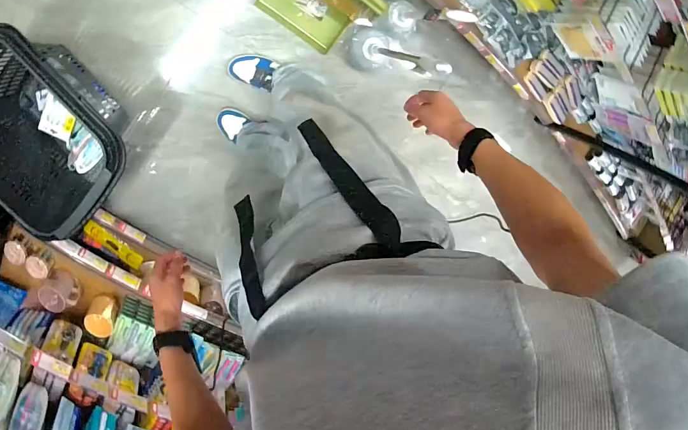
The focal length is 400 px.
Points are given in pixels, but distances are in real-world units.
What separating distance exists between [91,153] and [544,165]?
75.82 inches

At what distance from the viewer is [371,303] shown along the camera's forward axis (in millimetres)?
283

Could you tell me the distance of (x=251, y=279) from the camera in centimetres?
45.9

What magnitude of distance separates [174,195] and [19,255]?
1.932ft

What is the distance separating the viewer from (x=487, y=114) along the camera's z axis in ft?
4.873

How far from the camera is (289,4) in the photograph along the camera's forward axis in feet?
3.562

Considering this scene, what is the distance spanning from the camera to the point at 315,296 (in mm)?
326

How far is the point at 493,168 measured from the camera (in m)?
0.451

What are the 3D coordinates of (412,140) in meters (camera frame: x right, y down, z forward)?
(0.254, -0.271, 1.423)

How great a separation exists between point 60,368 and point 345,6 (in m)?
1.301

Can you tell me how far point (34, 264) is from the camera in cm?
83.9

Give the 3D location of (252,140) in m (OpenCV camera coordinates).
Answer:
(-0.276, -0.224, 1.158)

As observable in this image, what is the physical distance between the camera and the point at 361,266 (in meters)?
0.324

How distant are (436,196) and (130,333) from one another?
1.165 m

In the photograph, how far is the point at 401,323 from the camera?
25.9 cm

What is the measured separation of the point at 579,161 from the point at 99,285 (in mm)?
2018

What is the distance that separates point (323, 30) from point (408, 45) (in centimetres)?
29.6

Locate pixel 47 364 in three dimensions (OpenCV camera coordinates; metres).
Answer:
(-0.642, 0.362, 0.649)
